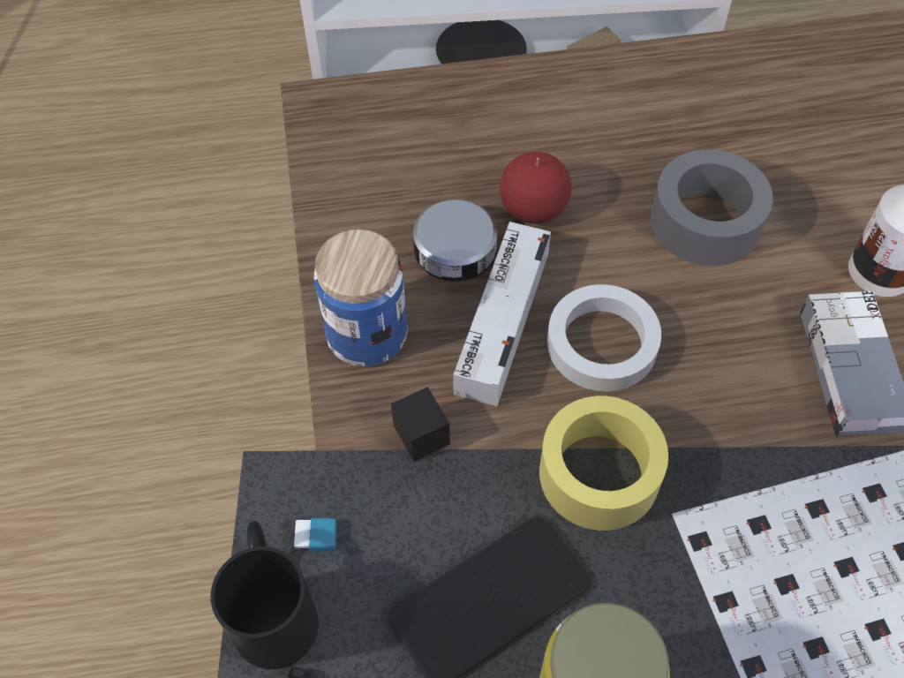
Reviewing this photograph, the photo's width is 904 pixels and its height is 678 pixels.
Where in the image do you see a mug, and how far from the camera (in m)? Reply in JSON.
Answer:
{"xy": [265, 604], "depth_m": 0.869}

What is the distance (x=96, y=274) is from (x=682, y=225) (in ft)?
4.770

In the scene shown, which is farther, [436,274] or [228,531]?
[228,531]

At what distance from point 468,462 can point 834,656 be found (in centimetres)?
34.6

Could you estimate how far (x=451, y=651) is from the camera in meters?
0.842

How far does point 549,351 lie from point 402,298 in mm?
157

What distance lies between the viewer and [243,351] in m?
2.017

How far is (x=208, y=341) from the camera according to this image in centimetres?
203.1

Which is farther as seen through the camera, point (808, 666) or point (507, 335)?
point (507, 335)

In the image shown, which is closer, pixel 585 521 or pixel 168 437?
pixel 585 521

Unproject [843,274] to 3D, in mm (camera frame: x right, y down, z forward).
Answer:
(397, -65, 1049)

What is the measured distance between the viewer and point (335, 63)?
6.213 ft

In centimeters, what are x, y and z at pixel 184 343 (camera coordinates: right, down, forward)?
(-52.3, 1.0, 202.8)

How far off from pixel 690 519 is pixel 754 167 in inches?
15.07

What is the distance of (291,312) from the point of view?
2.065 m

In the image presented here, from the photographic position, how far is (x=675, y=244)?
105.2cm

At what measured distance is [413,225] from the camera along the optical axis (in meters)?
1.089

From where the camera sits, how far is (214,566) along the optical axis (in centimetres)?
178.5
